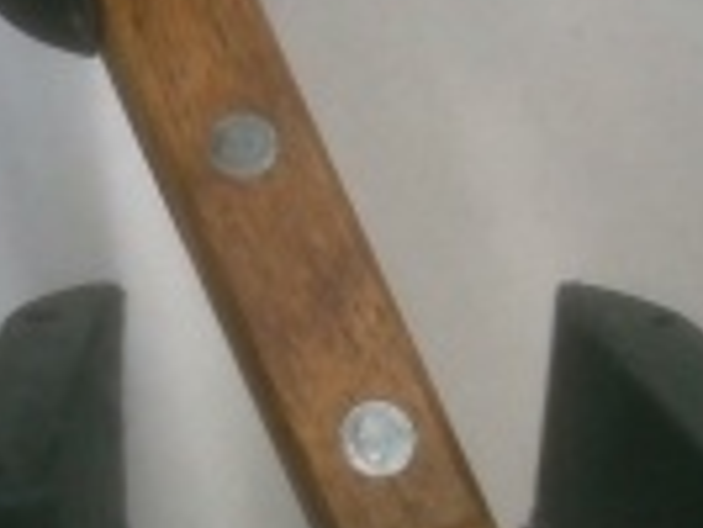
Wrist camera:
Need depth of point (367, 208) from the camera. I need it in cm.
16.2
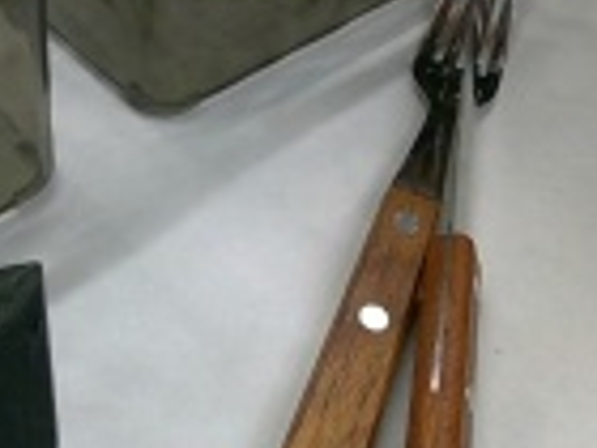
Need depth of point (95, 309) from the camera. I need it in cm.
18.9
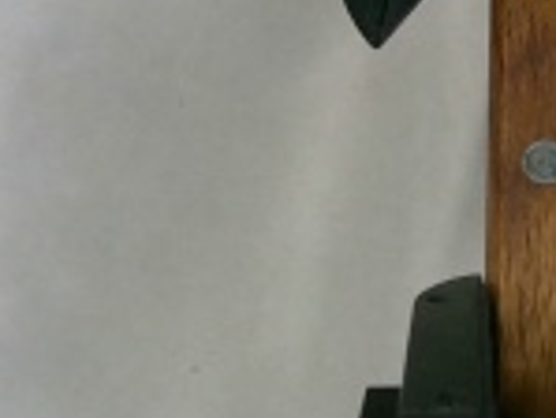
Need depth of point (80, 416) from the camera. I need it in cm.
17.5
